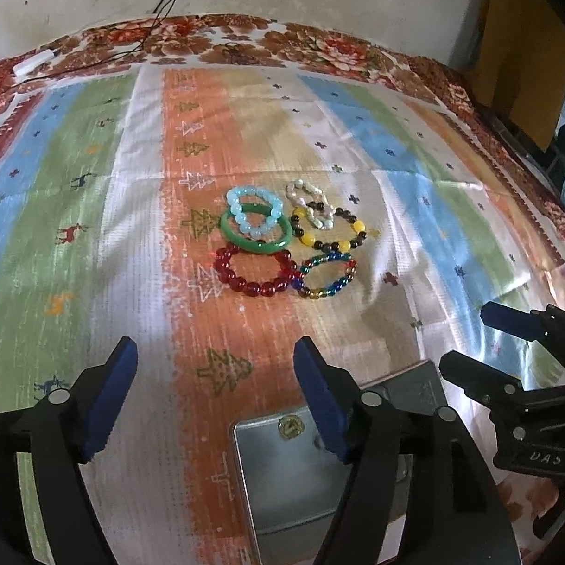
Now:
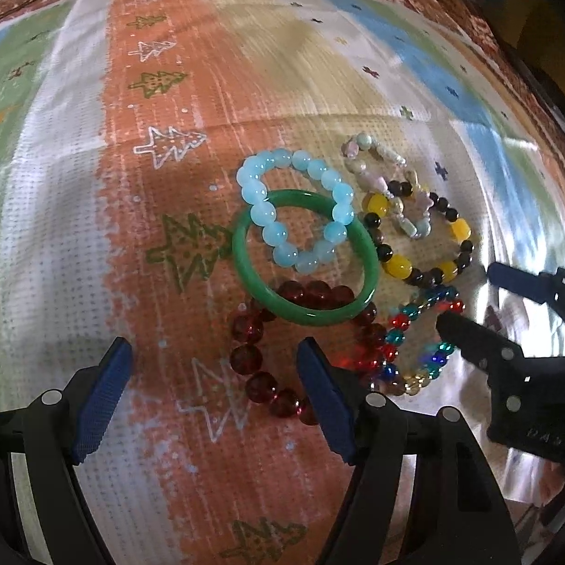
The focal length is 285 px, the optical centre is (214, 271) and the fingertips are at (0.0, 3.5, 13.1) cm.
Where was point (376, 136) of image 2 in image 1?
[309, 181]
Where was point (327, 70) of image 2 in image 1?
[289, 145]
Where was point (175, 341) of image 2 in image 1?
[191, 255]
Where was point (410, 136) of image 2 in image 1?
[334, 181]
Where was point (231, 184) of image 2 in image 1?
[224, 200]
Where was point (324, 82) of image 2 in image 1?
[284, 152]
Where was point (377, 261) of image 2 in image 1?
[292, 233]
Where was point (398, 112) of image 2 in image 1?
[330, 168]
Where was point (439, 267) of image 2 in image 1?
[337, 242]
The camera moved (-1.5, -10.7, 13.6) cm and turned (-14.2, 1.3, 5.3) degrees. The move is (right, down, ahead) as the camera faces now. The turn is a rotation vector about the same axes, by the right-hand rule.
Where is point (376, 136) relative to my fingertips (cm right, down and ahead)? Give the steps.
Same point in image 1: (309, 181)
Lens distortion: too large to triangulate
Depth by eye ≈ 15.8 cm
Right of the camera ≈ 11.2 cm
Down from the camera ≈ -9.3 cm
From the fingertips = (right, down, depth) - fingertips = (11.2, -9.3, 15.8) - (0.0, 3.5, 13.1) = (11.2, -12.8, 2.7) cm
If I closed now, would that point be between the fingertips? no
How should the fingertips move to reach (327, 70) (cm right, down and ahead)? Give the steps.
Same point in image 1: (289, 145)
Lens distortion: too large to triangulate
Depth by eye ≈ 17.9 cm
Right of the camera ≈ 9.3 cm
Down from the camera ≈ -16.6 cm
From the fingertips = (right, down, depth) - fingertips = (9.3, -16.6, 17.9) - (0.0, 3.5, 13.1) = (9.3, -20.1, 4.8) cm
If I closed now, would that point be between the fingertips? no
